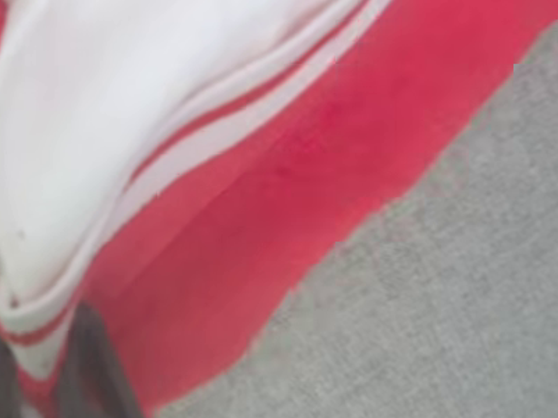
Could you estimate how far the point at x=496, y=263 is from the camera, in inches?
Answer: 7.3in
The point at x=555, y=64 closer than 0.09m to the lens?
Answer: No
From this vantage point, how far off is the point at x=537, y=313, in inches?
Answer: 7.6in
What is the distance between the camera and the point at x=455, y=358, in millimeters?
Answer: 185mm
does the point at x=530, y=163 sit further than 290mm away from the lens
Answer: No
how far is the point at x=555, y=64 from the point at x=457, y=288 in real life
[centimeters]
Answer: 5.6cm
